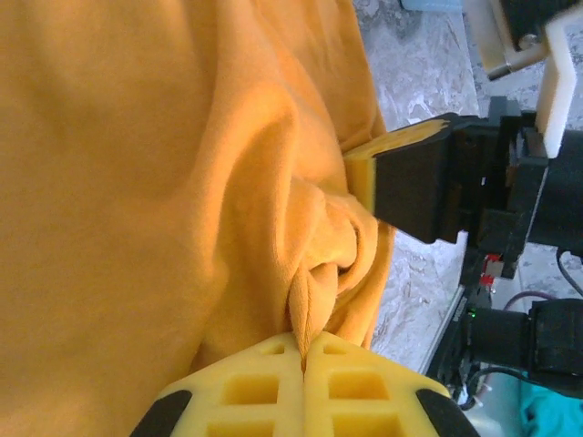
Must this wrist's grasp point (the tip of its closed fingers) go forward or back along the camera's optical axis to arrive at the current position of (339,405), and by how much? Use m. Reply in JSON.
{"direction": "back", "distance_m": 0.034}

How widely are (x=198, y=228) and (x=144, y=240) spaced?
0.085 ft

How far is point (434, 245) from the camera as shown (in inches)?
14.77

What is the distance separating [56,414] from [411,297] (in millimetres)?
288

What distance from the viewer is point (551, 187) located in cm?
15.5

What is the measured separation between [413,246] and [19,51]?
310 millimetres

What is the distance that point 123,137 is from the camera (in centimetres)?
13.1

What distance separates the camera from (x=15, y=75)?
116 millimetres

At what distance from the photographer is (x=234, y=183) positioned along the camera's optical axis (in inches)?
4.47

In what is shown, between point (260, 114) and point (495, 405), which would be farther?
point (495, 405)

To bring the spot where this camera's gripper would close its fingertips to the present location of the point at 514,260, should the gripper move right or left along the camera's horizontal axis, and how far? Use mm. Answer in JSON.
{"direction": "right", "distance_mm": 92}

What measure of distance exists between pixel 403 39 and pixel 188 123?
284mm

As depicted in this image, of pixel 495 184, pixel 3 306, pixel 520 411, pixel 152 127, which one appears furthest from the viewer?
pixel 520 411

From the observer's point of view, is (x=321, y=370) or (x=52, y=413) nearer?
(x=321, y=370)

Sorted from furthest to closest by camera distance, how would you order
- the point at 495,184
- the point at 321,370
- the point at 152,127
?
the point at 495,184 > the point at 152,127 > the point at 321,370

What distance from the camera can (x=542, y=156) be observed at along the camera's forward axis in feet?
0.444

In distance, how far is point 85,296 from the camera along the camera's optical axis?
12.0cm

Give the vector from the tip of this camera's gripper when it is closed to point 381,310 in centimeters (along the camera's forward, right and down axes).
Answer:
(19.6, 6.8, 3.9)

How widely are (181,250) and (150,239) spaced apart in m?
0.015

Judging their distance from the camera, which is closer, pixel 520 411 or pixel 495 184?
pixel 495 184

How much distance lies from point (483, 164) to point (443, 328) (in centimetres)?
27.7

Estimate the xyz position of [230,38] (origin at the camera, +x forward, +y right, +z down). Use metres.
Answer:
(0.127, -0.023, -0.064)

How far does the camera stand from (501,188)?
0.161m

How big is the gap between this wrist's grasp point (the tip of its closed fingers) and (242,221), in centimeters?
4.3

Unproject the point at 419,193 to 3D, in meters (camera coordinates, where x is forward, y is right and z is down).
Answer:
(0.178, 0.061, -0.013)

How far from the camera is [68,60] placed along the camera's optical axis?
0.123m

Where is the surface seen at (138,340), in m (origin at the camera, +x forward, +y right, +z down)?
(0.117, -0.052, 0.040)
